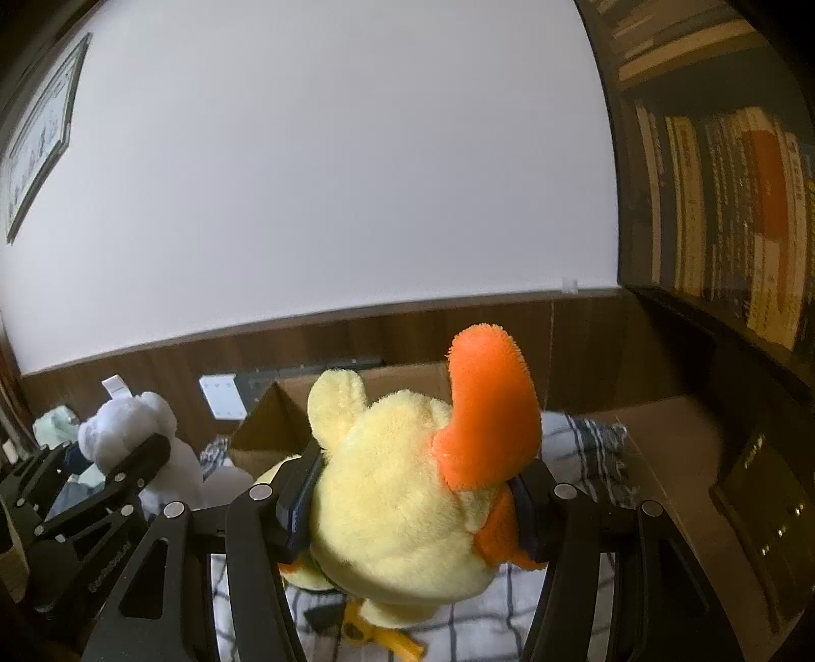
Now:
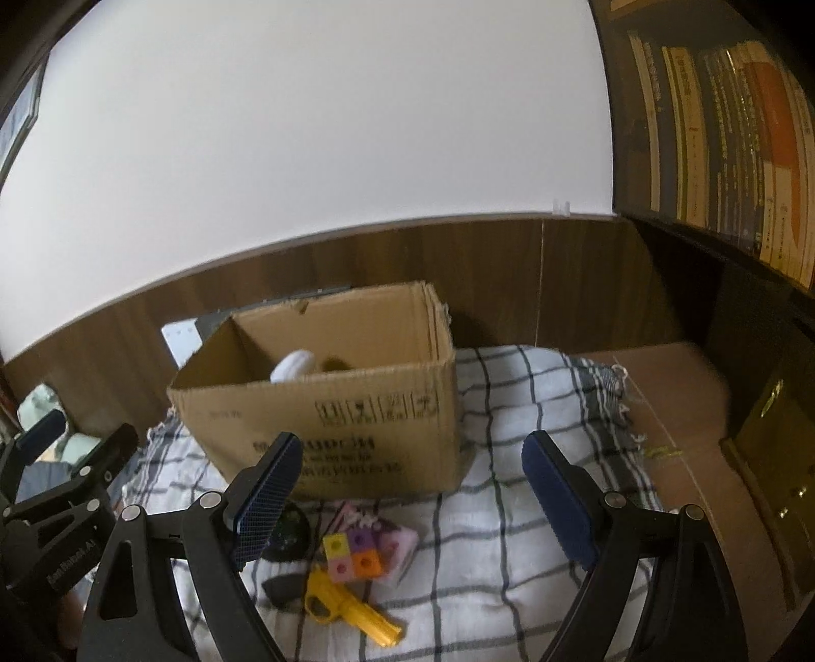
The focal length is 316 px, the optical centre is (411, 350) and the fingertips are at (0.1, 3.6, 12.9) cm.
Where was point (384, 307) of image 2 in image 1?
[414, 383]
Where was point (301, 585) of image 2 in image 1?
[338, 614]
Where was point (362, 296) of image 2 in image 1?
[396, 373]
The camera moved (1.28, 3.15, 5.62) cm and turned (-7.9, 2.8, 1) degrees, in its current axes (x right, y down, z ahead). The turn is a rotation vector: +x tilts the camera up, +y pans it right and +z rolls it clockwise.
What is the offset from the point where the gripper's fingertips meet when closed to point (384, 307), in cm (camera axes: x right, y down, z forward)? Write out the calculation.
In image 1: (414, 383)
Lens distortion: small
With the camera's turn undone = (414, 383) rotated by (7.9, -2.8, -1) degrees = (399, 339)
Shift in y = 339 - 307 = 32 px
Pixels from centre = 339 - 350 = -11 px
Depth = (focal length × move down - pixels from centre × move ahead) / shift = (316 × 3.15 - (-11) × 5.62) / 32 = (995.4 - (-61.82)) / 32 = 1057.22 / 32 = 33.0 cm
Right of the camera = (x - centre x) × depth / focal length = (384 - 411) × 33.0 / 316 = -2.8 cm
Down from the camera = (y - centre y) × depth / focal length = (307 - 350) × 33.0 / 316 = -4.5 cm
From the fingertips = (right, down, depth) - fingertips = (-2.8, -4.5, 33.0) - (0.1, 3.6, 12.9) = (-2.9, -8.1, 20.1) cm
Would closing now pinch that exact spot? no
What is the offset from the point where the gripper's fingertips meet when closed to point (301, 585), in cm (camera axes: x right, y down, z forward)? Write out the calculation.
In image 1: (338, 614)
Lens distortion: too large to triangulate
Estimated depth ≈ 19.5 cm
Right of the camera ≈ -9.1 cm
Down from the camera ≈ 19.4 cm
From the fingertips = (right, down, depth) - fingertips = (-9.1, 19.4, 19.5) - (0.1, 3.6, 12.9) = (-9.2, 15.8, 6.6) cm
Would closing now pinch that exact spot? no
